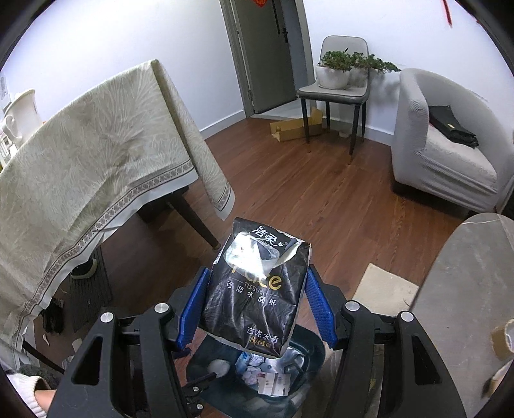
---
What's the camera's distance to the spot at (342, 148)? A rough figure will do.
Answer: 124 cm
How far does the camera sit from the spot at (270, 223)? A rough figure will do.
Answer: 88 cm
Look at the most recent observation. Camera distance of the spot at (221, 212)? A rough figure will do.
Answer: 51 cm
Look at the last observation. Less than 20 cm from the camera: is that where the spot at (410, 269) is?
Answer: no
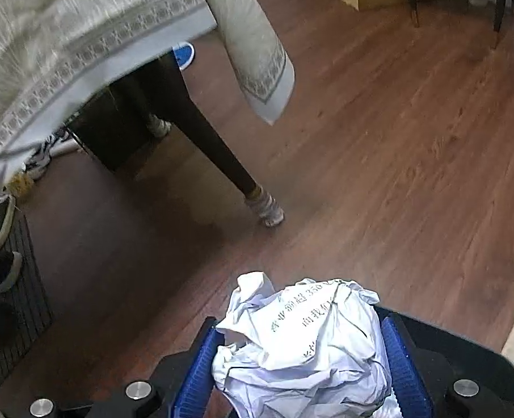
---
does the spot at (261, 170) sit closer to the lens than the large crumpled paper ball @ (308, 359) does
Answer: no
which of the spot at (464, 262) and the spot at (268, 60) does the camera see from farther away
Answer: the spot at (464, 262)
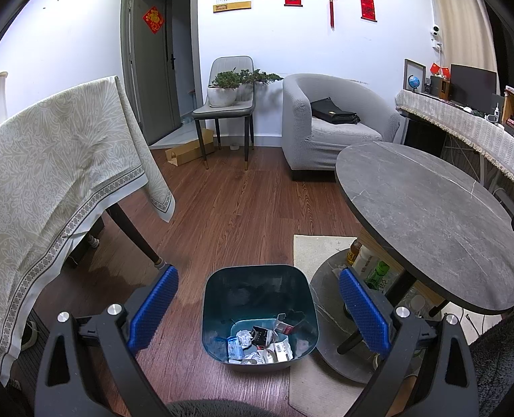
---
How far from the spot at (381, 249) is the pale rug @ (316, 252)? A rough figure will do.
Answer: 48 cm
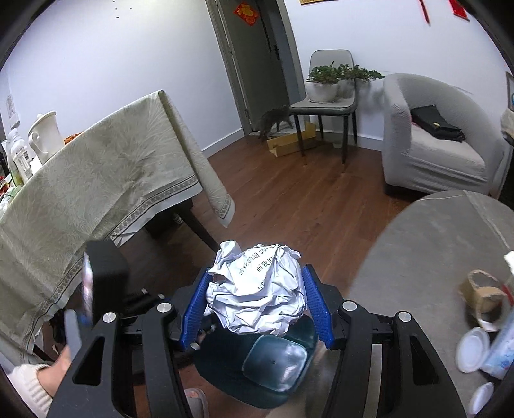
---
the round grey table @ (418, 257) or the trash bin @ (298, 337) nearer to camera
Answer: the round grey table
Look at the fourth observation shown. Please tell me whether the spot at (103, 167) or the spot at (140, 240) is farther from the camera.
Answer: the spot at (140, 240)
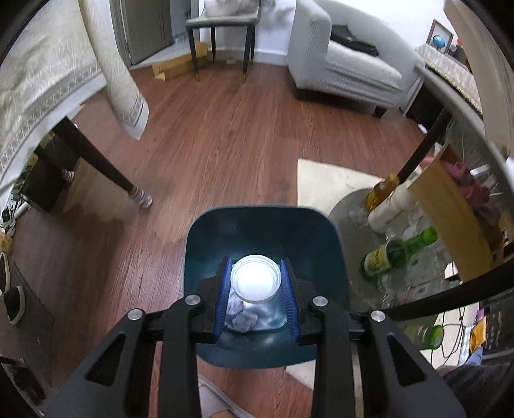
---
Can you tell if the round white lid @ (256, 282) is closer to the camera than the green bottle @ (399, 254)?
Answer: yes
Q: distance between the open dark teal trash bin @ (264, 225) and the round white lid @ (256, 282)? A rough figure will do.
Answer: 23 cm
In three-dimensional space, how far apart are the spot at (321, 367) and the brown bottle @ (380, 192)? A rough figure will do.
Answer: 48 cm
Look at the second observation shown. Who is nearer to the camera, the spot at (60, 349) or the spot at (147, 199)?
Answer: the spot at (60, 349)
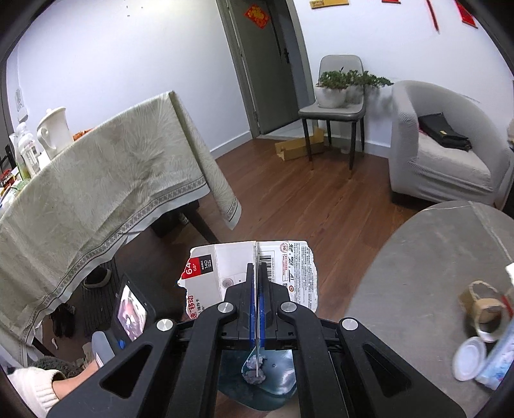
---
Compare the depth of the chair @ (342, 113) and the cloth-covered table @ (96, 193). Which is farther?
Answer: the chair
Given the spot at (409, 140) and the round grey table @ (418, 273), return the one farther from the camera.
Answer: the spot at (409, 140)
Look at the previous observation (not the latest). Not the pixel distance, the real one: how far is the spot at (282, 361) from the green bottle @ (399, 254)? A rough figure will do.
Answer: 28 cm
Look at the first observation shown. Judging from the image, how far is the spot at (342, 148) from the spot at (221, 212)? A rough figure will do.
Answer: 111 cm
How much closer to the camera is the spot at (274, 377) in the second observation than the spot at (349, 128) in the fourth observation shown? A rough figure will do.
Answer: 127 cm
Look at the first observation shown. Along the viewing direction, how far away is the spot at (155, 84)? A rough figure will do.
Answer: 27 cm
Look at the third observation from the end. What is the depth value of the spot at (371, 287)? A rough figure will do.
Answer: 14 cm
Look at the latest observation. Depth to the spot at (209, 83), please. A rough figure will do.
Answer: 158 cm
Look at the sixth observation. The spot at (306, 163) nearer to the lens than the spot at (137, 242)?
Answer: no
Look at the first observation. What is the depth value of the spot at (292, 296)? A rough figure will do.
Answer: 10 cm
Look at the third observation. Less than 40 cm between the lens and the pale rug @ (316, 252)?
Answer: no
